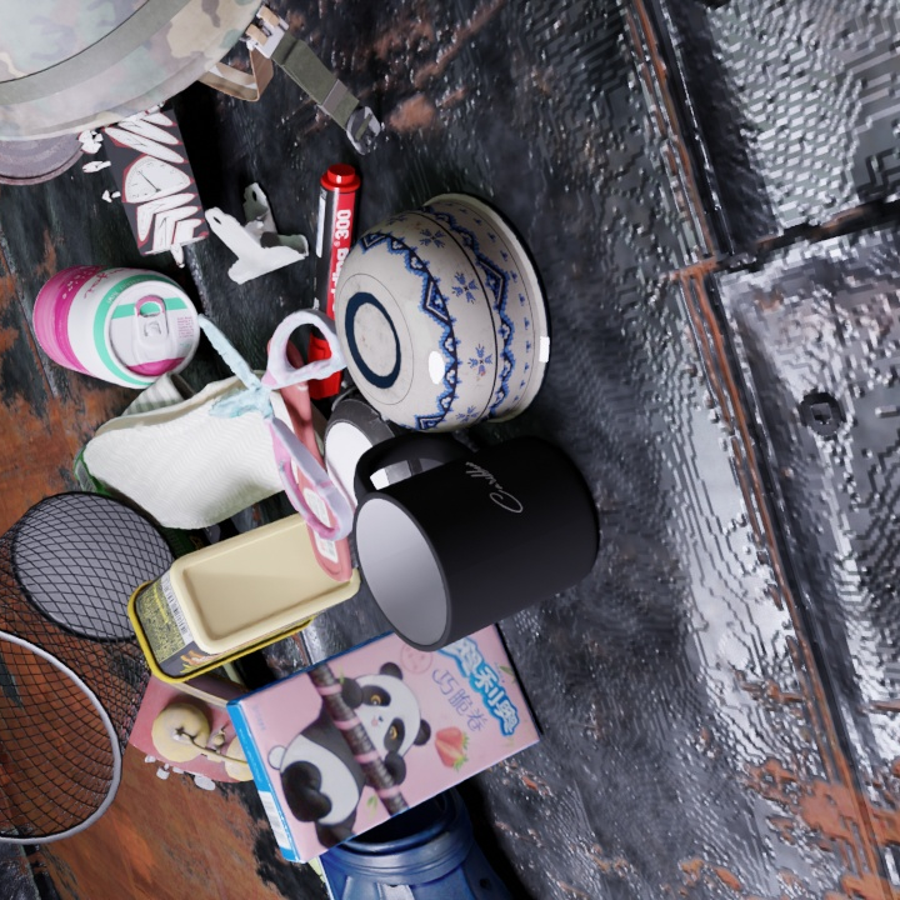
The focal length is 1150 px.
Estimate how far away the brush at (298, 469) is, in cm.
70.1
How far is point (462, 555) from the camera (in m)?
0.515
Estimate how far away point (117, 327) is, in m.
0.855
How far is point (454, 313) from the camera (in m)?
0.521
